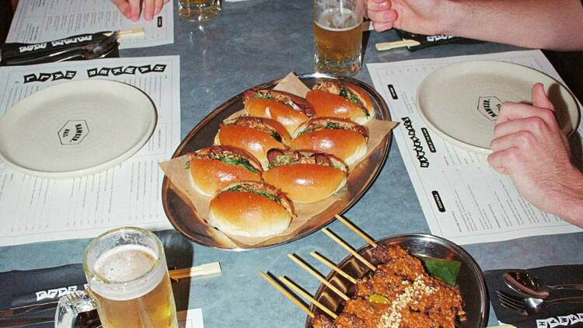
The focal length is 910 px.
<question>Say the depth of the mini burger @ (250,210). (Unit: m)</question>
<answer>1.073 m</answer>
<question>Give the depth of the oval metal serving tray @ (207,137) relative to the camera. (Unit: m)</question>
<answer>1.238 m</answer>
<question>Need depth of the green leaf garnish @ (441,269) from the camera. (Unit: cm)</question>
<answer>104.2 cm</answer>
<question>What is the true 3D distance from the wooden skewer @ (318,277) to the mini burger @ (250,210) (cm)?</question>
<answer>11.5 cm</answer>
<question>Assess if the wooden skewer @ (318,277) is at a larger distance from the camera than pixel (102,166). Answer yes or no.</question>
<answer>no</answer>
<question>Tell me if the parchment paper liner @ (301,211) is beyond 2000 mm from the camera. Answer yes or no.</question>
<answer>no</answer>
